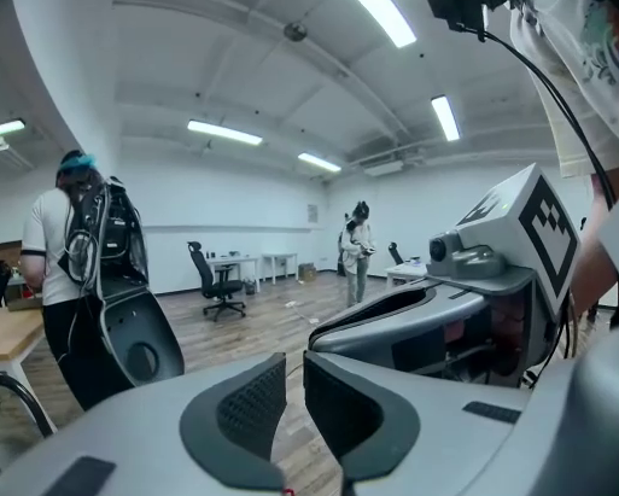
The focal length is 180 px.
How much distance separates the camera from pixel (x=199, y=161) in cm? Number only.
358
For this photo, is pixel (x=299, y=340) or pixel (x=251, y=214) closer to the camera?
pixel (x=299, y=340)
Say the depth of pixel (x=250, y=282). [cm] Number only.
368
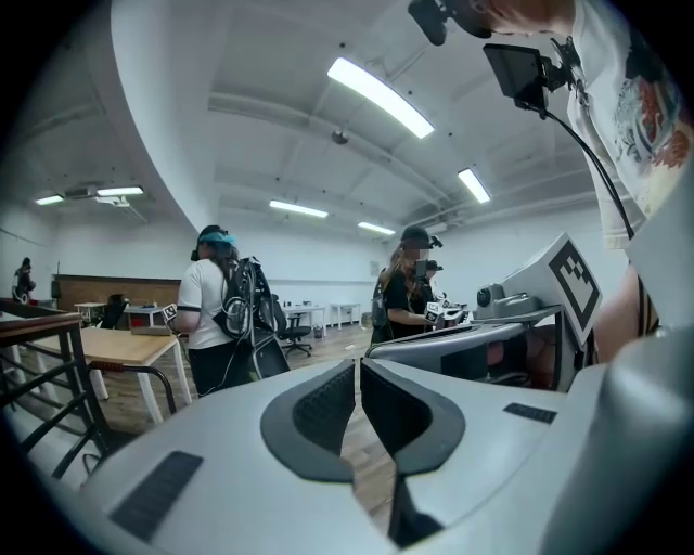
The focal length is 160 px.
How much distance separates the camera from pixel (x=382, y=245) in cm? Number only.
646
For this photo, is pixel (x=472, y=256) or pixel (x=334, y=163) closer to the camera?
pixel (x=334, y=163)
Say the depth of pixel (x=271, y=249). [cm] Number only.
428
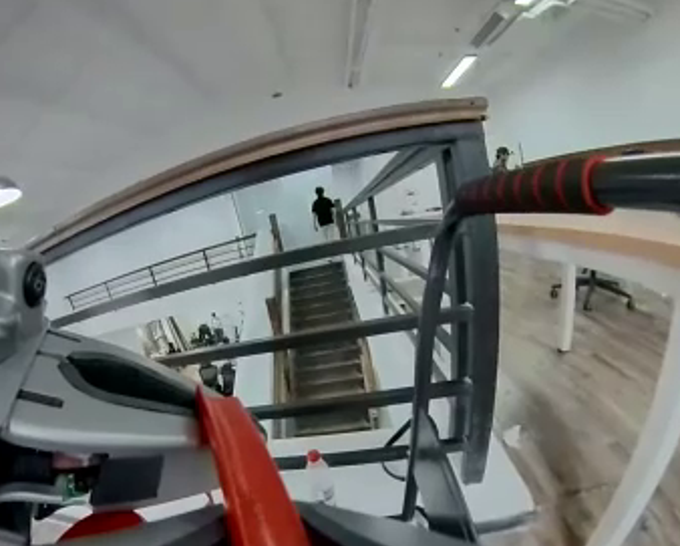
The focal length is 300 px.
How much distance separates the camera from pixel (x=204, y=226) in cm? Number only.
688
For this photo, is pixel (x=510, y=339) or pixel (x=425, y=121) closer to the camera?
pixel (x=425, y=121)
Say the depth of pixel (x=530, y=532). [cm] Number only.
62
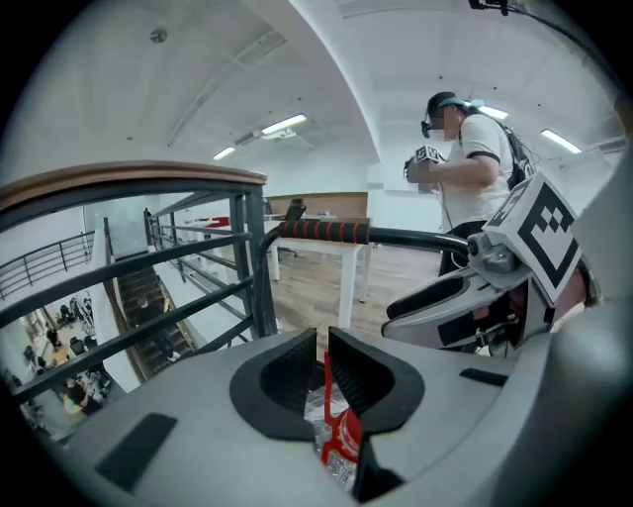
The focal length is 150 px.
How much distance separates the camera from pixel (x=367, y=204) in cm? Number only.
396
For this photo, is pixel (x=365, y=190) or pixel (x=327, y=243) closer to the camera?
pixel (x=327, y=243)
Say the depth of pixel (x=438, y=145). [cm] Number only.
260
